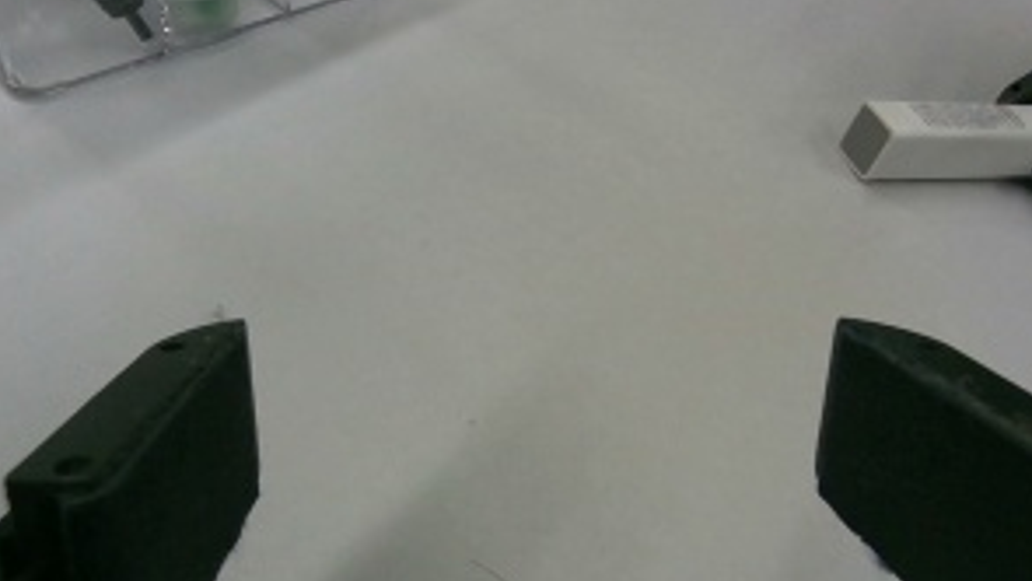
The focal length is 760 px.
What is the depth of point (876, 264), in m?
0.224
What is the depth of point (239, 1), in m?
0.224
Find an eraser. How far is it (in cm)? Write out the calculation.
Pixel: (914, 141)
Endpoints: (976, 103), (976, 176)
Span in the image = 176 − 103 = 73 px
True span ≈ 2.4 cm
Distance from the camera = focal length × true span / span in the image = 760 × 2.4 / 73 = 25.0 cm
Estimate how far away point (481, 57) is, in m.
0.251
